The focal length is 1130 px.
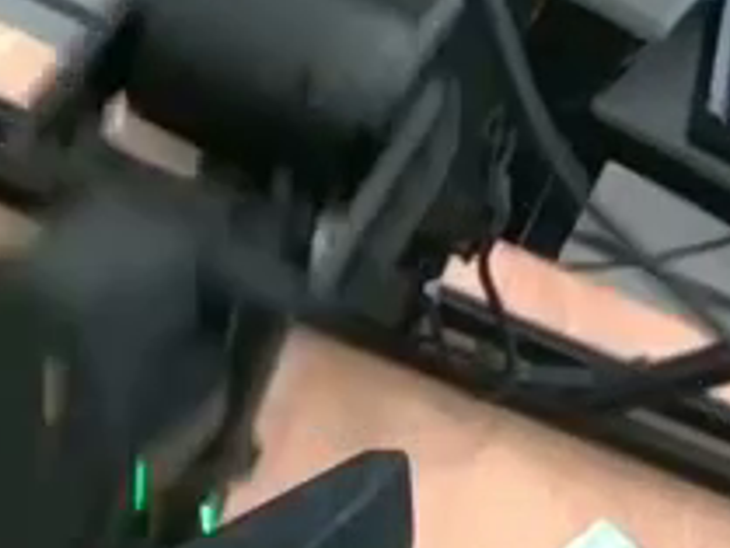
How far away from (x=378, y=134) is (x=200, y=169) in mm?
43

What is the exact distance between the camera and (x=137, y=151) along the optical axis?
11.06 inches

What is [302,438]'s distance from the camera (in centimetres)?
63.9

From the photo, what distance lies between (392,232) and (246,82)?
0.05 m

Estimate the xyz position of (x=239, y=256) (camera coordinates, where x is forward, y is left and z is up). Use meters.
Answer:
(0.257, 0.025, 0.004)

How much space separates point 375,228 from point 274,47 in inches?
1.81

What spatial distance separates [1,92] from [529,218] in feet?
1.32

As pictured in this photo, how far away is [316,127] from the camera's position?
0.26 metres

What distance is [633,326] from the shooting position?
0.81 metres

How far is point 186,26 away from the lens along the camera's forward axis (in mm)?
268

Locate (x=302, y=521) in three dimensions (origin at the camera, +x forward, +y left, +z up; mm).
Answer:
(91, 4, -19)

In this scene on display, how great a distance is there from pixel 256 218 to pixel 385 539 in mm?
173

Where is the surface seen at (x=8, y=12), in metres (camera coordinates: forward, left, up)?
(2.585, 0.705, 0.540)

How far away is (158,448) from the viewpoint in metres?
0.23

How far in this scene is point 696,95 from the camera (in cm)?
100.3

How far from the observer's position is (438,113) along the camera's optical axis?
28.1 cm

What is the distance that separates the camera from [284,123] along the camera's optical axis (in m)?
0.27
